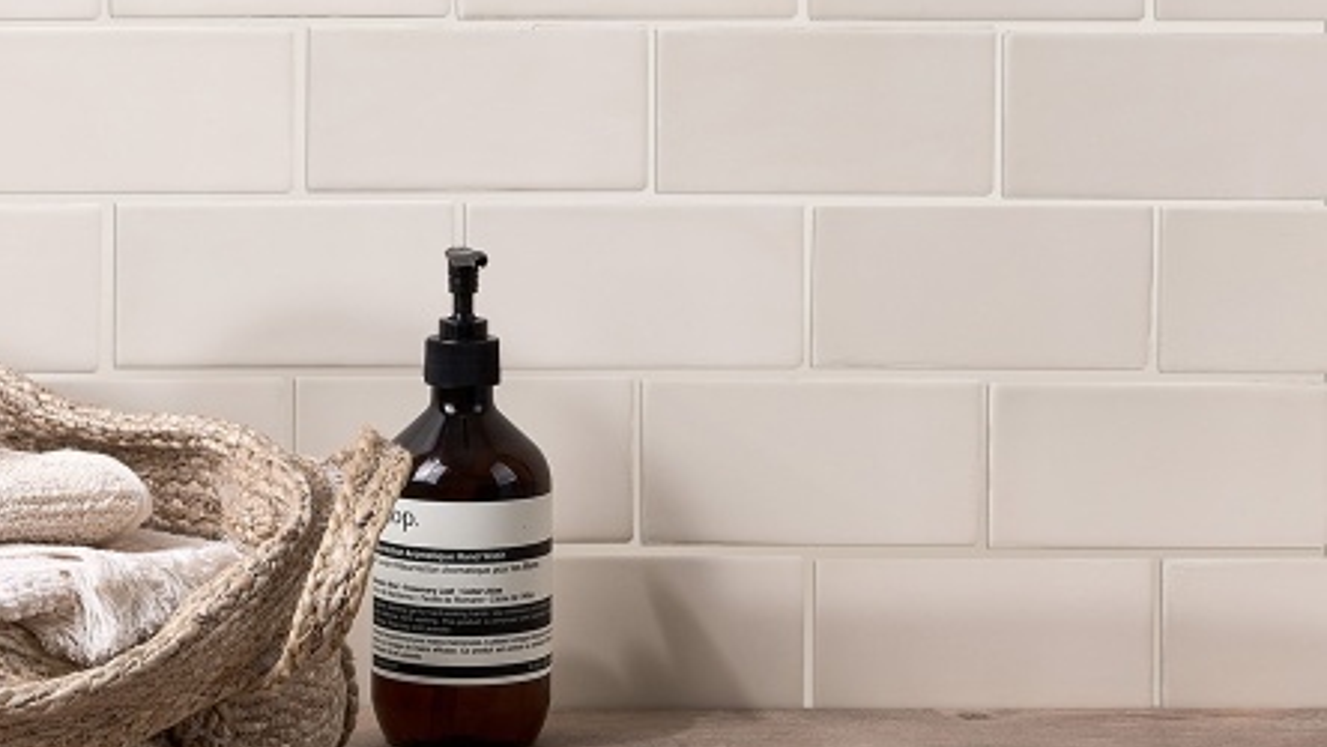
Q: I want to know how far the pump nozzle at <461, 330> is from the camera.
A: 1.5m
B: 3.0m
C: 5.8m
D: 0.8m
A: A
